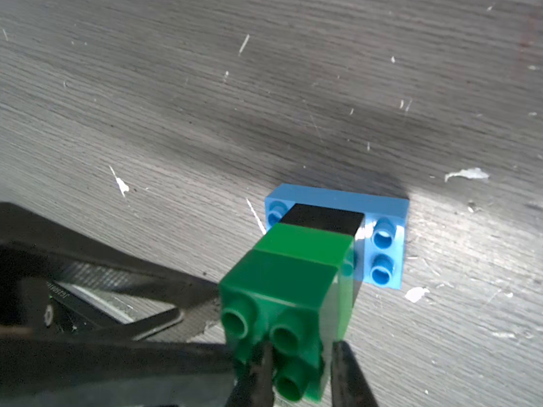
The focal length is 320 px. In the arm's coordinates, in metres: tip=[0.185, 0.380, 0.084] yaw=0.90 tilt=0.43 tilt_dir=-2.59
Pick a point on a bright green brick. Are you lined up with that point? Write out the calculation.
Bright green brick: pixel (282, 294)
Going straight down, the gripper lands at: (310, 356)
Gap right in the image ≈ -0.008 m
Gap up in the image ≈ 0.019 m
Image right, in the arm's axes = (cos(yaw), sin(yaw)) = (cos(0.90), sin(0.90)) = (0.622, 0.783)
Image up, in the arm's axes = (-sin(yaw), cos(yaw)) = (-0.783, 0.622)
Move = gap right × image right + gap up × image up = -0.008 × (0.622, 0.783) + 0.019 × (-0.783, 0.622) = (-0.020, 0.006) m
New position = tip + move = (0.185, 0.380) + (-0.020, 0.006) = (0.165, 0.386) m
Length of the move = √((-0.020)² + 0.006²) = 0.021 m
Lined up (within 0.02 m)? 0.021 ≥ 0.02, so no
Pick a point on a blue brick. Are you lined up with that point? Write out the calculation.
Blue brick: pixel (385, 211)
Going straight down, the gripper lands at: (310, 356)
Gap right in the image ≈ 0.010 m
Gap up in the image ≈ 0.022 m
Image right, in the arm's axes = (cos(yaw), sin(yaw)) = (cos(0.90), sin(0.90)) = (0.622, 0.783)
Image up, in the arm's axes = (-sin(yaw), cos(yaw)) = (-0.783, 0.622)
Move = gap right × image right + gap up × image up = 0.010 × (0.622, 0.783) + 0.022 × (-0.783, 0.622) = (-0.011, 0.022) m
New position = tip + move = (0.185, 0.380) + (-0.011, 0.022) = (0.174, 0.402) m
Length of the move = √((-0.011)² + 0.022²) = 0.025 m
Lined up (within 0.02 m)? 0.025 ≥ 0.02, so no
